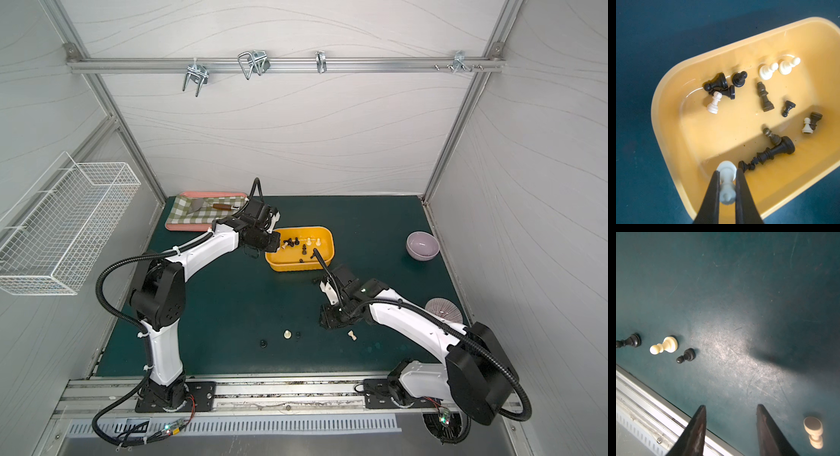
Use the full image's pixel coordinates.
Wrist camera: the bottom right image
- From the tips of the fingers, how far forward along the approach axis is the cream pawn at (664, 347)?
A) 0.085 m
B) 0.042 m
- A
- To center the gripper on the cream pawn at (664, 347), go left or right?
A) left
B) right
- A
